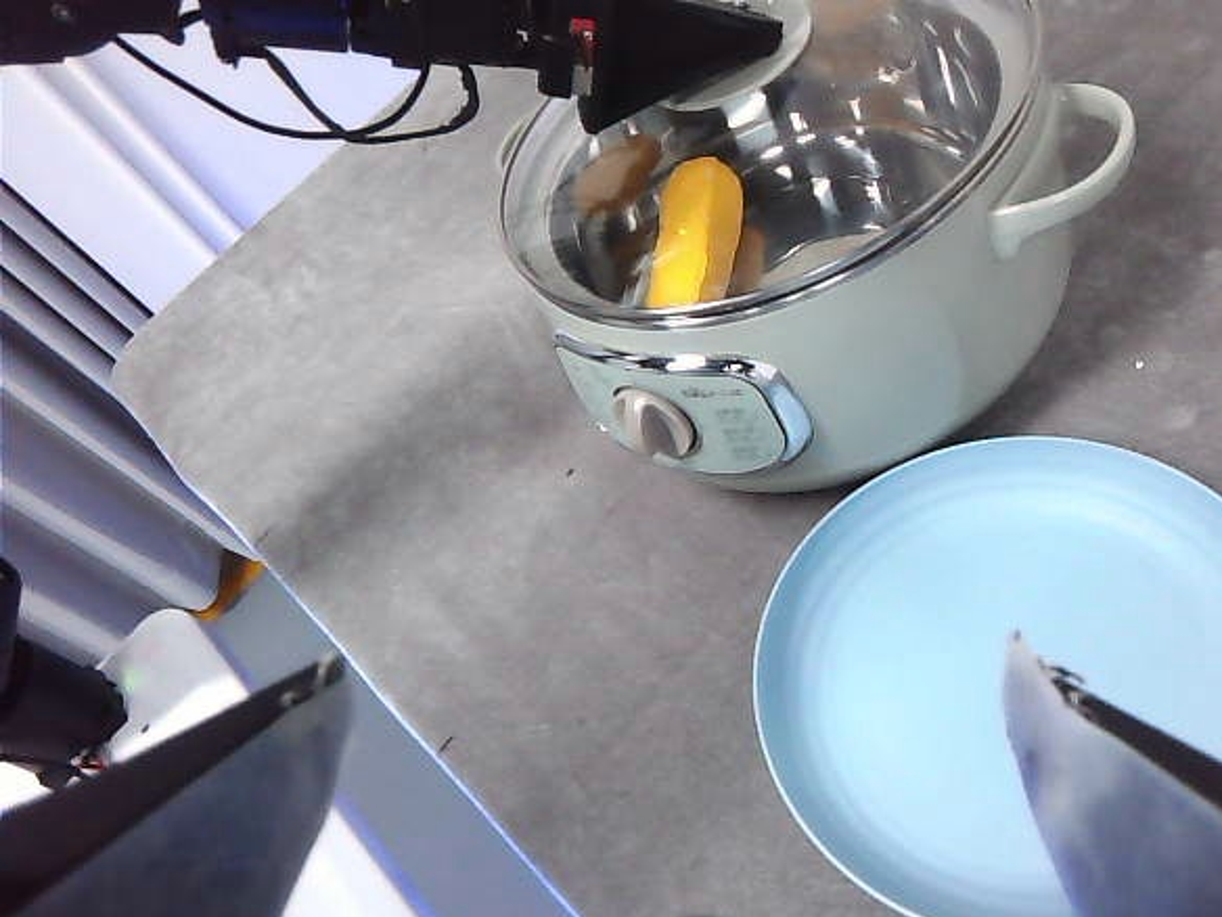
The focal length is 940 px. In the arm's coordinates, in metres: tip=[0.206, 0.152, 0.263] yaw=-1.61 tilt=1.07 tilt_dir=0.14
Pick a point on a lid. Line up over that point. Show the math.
Lid: at (817, 158)
Spot straight below the gripper: below the image
Gap right in the image: about 0.017 m
Gap up in the image: about 0.389 m
Image right, in the arm's axes = (cos(yaw), sin(yaw)) = (cos(-1.61), sin(-1.61)) = (-0.039, -0.999)
Image up, in the arm's axes = (-sin(yaw), cos(yaw)) = (0.999, -0.039)
Move = gap right * image right + gap up * image up = 0.017 * (-0.039, -0.999) + 0.389 * (0.999, -0.039) = (0.388, -0.032) m
Goal = tip + move = (0.206, 0.152) + (0.388, -0.032) = (0.594, 0.120) m
Length of the move = sqrt(0.388^2 + (-0.032)^2) = 0.389 m
Already lined up (within 0.02 m)? 0.389 >= 0.02, so no
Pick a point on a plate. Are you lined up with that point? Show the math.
Plate: at (1126, 570)
Spot straight below the gripper: below the image
Gap right in the image: about 0.107 m
Gap up in the image: about 0.149 m
Image right, in the arm's axes = (cos(yaw), sin(yaw)) = (cos(-1.61), sin(-1.61)) = (-0.039, -0.999)
Image up, in the arm's axes = (-sin(yaw), cos(yaw)) = (0.999, -0.039)
Move = gap right * image right + gap up * image up = 0.107 * (-0.039, -0.999) + 0.149 * (0.999, -0.039) = (0.145, -0.113) m
Goal = tip + move = (0.206, 0.152) + (0.145, -0.113) = (0.351, 0.039) m
Length of the move = sqrt(0.145^2 + (-0.113)^2) = 0.184 m
Lined up (within 0.02 m)? 0.184 >= 0.02, so no
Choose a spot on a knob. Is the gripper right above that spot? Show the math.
Knob: at (653, 423)
Spot straight below the gripper: below the image
Gap right in the image: about -0.066 m
Gap up in the image: about 0.211 m
Image right, in the arm's axes = (cos(yaw), sin(yaw)) = (cos(-1.61), sin(-1.61)) = (-0.039, -0.999)
Image up, in the arm's axes = (-sin(yaw), cos(yaw)) = (0.999, -0.039)
Move = gap right * image right + gap up * image up = -0.066 * (-0.039, -0.999) + 0.211 * (0.999, -0.039) = (0.213, 0.058) m
Goal = tip + move = (0.206, 0.152) + (0.213, 0.058) = (0.419, 0.210) m
Length of the move = sqrt(0.213^2 + 0.058^2) = 0.221 m
Lined up (within 0.02 m)? 0.221 >= 0.02, so no
